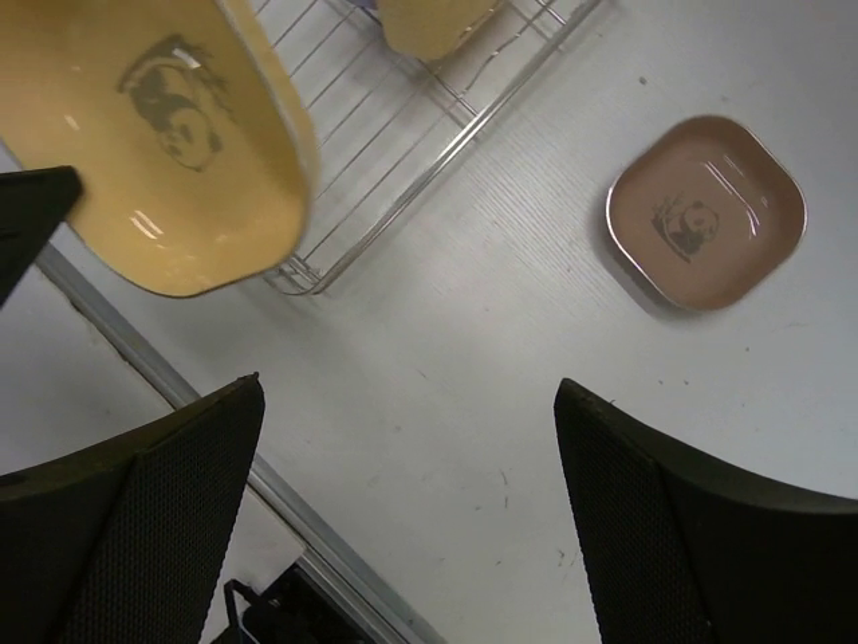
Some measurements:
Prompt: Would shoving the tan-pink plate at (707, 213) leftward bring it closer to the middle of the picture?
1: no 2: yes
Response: 2

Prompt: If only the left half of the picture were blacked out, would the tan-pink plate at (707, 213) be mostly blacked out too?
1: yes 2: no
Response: 2

